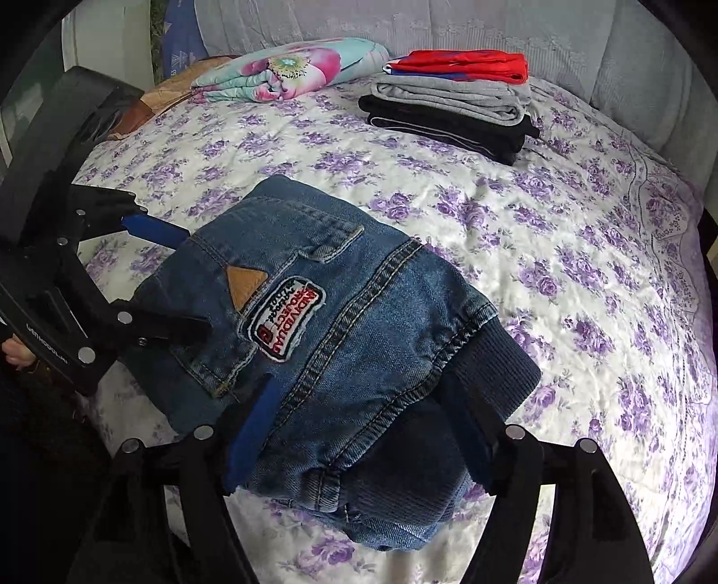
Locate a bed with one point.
561,270
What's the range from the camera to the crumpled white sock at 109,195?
crumpled white sock not visible
